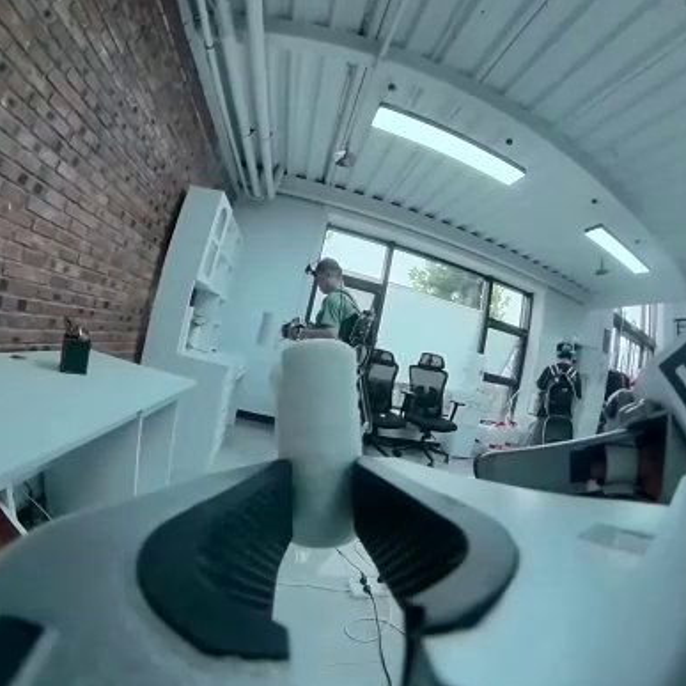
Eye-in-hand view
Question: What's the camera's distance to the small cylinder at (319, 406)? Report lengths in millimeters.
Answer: Roughly 102 mm.

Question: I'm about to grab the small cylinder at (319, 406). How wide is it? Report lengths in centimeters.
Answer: It's about 3.4 cm across.

